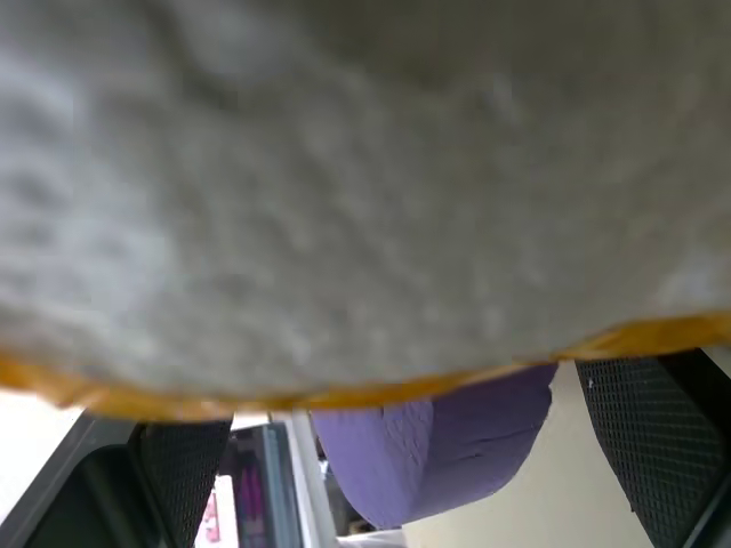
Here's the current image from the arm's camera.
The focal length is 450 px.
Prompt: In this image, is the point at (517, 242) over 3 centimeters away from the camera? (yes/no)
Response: Yes.

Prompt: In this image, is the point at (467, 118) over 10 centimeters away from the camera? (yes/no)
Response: No.

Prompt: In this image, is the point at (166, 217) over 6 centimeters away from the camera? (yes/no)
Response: No.

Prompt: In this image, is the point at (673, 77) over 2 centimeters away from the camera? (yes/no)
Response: Yes.

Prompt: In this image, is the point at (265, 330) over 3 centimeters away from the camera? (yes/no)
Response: Yes.

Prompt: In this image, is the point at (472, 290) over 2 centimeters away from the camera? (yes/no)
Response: Yes.

